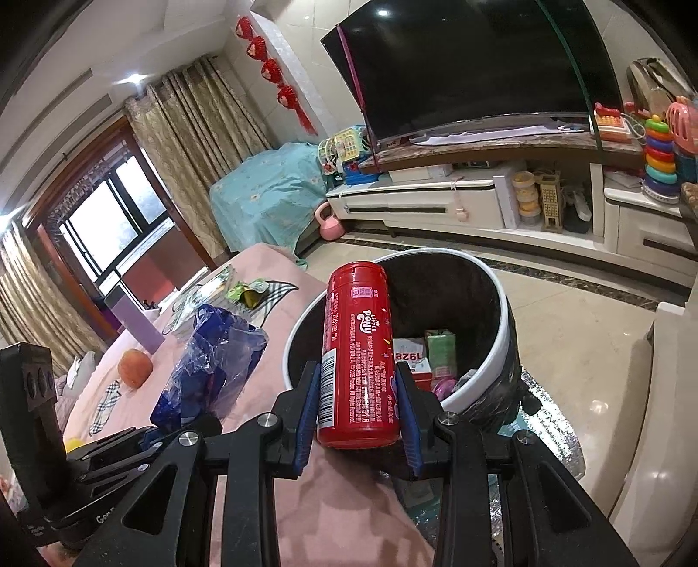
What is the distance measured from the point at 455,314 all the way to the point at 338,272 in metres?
0.20

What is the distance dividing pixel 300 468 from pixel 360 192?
1491 mm

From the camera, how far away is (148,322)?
1.748ft

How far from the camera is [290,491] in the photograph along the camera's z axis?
0.16m

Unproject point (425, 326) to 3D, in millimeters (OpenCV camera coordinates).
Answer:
(90, 34, 330)

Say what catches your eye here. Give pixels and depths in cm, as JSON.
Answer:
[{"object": "TV stand", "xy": [480, 201], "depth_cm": 88.6}, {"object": "orange fruit", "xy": [135, 369], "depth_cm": 43.2}, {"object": "black liner", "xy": [513, 370], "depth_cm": 15.8}, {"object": "red cylindrical can", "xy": [358, 358], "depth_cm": 10.4}]

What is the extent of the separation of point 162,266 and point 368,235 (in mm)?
3193

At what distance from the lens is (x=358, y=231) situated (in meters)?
1.76

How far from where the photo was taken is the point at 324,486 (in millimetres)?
159

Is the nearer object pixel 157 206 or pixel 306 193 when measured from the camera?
pixel 306 193

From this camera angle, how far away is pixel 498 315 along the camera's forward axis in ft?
0.63

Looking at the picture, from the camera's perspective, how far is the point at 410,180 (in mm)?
1143

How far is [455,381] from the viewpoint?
0.27m

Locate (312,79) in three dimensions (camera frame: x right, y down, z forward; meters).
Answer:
(-0.296, -1.545, 1.395)

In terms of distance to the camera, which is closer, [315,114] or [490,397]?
[490,397]

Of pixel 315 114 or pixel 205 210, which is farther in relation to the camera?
pixel 205 210

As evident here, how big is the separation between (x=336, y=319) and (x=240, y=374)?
0.08 metres

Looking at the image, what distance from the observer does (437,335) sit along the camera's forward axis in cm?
29.7
